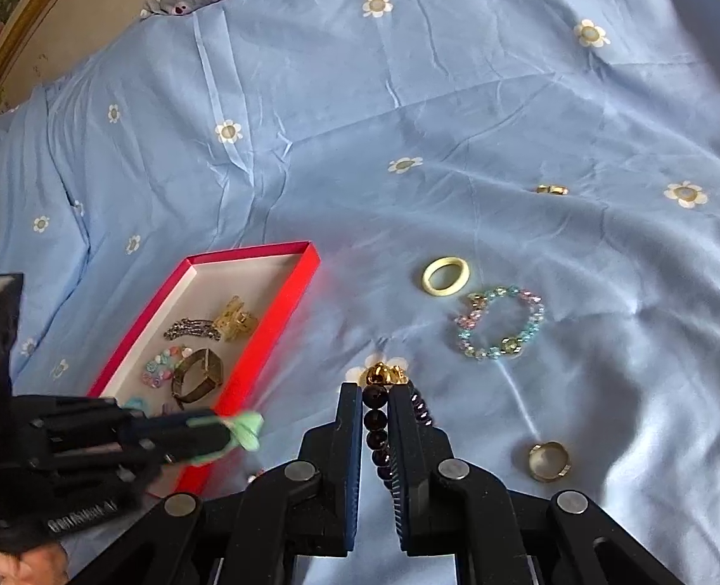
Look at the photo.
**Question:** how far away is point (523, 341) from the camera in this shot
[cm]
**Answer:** The estimated depth of point (523, 341) from the camera is 23.7 cm.

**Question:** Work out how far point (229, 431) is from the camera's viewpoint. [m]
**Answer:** Point (229, 431) sits 0.195 m from the camera.

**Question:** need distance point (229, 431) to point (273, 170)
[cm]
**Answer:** The vector from point (229, 431) to point (273, 170) has a length of 49.4 cm.

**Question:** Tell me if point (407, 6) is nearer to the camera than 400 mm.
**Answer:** no

